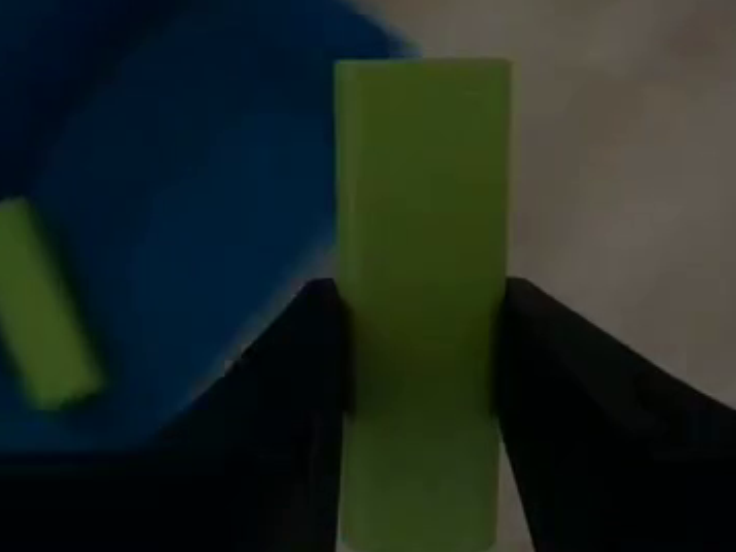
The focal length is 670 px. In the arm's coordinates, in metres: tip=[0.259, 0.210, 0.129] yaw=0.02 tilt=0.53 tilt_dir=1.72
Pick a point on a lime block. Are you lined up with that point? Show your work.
Lime block: pixel (419, 270)
Spot straight below the gripper: (422, 310)
Gap right in the image ≈ 0.000 m
Gap up in the image ≈ 0.005 m
Image right, in the arm's axes = (cos(yaw), sin(yaw)) = (cos(0.02), sin(0.02)) = (1.000, 0.020)
Image up, in the arm's axes = (-sin(yaw), cos(yaw)) = (-0.020, 1.000)
Move = gap right × image right + gap up × image up = 0.000 × (1.000, 0.020) + 0.005 × (-0.020, 1.000) = (0.000, 0.005) m
New position = tip + move = (0.259, 0.210) + (0.000, 0.005) = (0.259, 0.215) m
Distance to move = √(0.000² + 0.005²) = 0.005 m
Lined up (within 0.02 m)? 0.005 < 0.02, so yes
